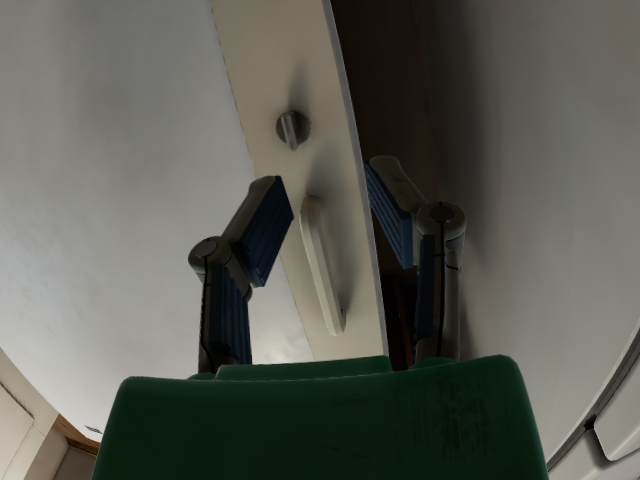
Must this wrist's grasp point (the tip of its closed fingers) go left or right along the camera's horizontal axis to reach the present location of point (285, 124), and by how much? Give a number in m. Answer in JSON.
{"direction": "left", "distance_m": 0.023}

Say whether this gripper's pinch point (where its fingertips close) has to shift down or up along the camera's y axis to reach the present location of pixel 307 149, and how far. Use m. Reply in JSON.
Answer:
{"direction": "up", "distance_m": 0.045}

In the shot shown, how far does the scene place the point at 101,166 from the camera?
222 mm

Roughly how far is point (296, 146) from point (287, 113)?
21 mm

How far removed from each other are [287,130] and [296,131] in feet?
0.035

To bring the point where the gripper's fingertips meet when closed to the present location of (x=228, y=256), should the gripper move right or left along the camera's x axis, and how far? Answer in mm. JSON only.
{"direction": "left", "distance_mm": 32}

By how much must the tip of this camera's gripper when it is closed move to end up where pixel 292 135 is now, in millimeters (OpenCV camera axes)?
(-19, -47, 58)

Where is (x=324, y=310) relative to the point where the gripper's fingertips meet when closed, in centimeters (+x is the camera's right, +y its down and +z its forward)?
(0.1, 6.7, 11.0)

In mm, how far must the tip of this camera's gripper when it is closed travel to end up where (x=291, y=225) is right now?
112

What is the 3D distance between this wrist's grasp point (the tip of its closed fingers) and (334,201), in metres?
0.099

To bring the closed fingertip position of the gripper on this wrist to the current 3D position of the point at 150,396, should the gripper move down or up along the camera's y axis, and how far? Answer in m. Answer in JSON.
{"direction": "down", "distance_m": 0.042}

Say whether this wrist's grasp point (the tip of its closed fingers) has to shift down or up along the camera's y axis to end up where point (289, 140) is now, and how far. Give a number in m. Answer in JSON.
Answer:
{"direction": "up", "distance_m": 0.045}

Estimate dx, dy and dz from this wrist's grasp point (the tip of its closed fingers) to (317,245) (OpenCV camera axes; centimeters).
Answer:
(-0.4, 1.8, 8.2)

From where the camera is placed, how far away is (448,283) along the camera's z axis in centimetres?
7.6

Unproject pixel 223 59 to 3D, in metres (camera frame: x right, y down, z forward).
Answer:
(-0.063, -0.117, 0.180)

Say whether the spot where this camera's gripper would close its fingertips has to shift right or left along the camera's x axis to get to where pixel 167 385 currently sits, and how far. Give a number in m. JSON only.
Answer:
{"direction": "left", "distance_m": 0.029}

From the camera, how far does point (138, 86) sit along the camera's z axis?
0.623 feet

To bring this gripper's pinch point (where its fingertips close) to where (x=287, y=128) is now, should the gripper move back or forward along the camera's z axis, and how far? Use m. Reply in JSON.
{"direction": "forward", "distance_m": 0.055}

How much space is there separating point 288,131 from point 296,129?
12mm

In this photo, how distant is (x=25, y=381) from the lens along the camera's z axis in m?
0.934
